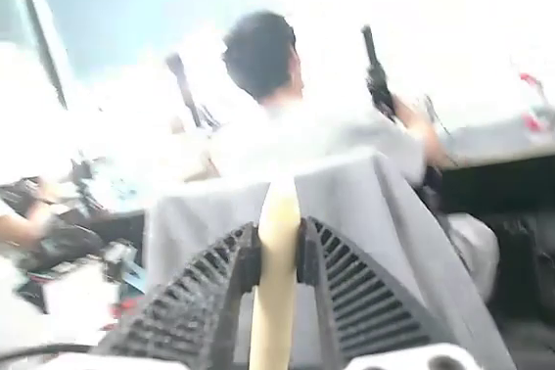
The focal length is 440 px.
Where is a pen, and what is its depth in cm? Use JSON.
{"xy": [274, 315], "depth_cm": 13.2}
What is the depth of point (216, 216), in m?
0.690
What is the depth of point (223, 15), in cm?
225.9
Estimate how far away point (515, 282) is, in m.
1.315
